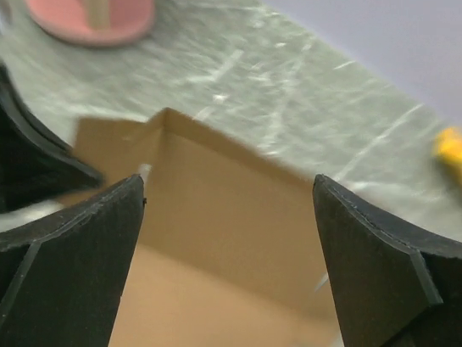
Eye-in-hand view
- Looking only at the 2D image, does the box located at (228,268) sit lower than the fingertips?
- Yes.
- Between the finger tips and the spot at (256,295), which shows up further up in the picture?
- In the picture, the finger tips appear further up.
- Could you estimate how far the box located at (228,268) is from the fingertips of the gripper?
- The gap is 0.230 meters.
